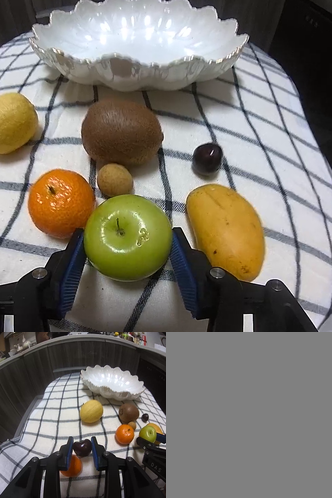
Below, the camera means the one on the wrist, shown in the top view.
depth to the mango at <227, 230>: 12.1 centimetres
lens-to-green apple at <128, 236> distance: 9.4 centimetres
farther object (the white scalloped bowl at <138, 46> | the kiwi at <121, 133>): the white scalloped bowl
the checked cloth at <244, 121> camera depth: 22.9 centimetres
the lemon at <7, 122> distance from lens: 13.4 centimetres
range to the spot at <83, 101>: 21.5 centimetres
distance from camera to the longan at <115, 181>: 14.3 centimetres
the spot at <164, 187> vs the spot at <285, 163> nearer: the spot at <164, 187>
